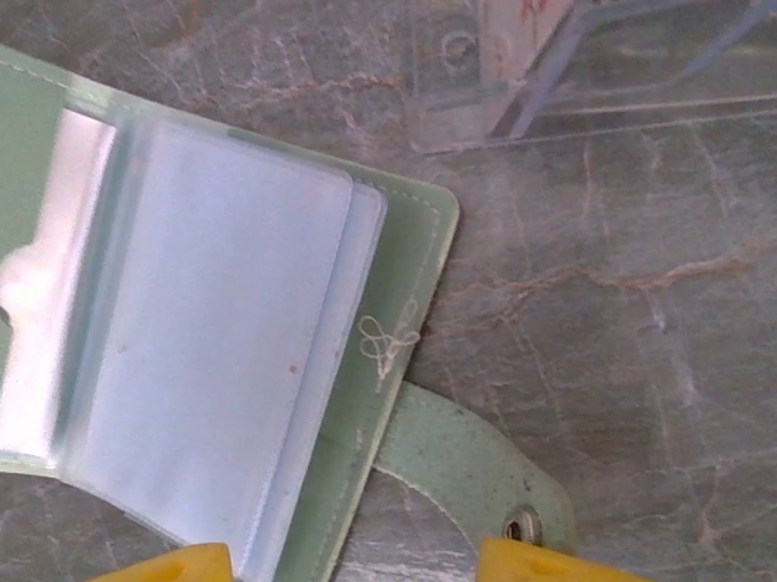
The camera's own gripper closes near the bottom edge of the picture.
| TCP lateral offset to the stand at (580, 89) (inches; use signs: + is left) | -1.8 |
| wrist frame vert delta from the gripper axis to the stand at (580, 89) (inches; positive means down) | -2.7 |
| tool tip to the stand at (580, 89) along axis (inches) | 2.2 |
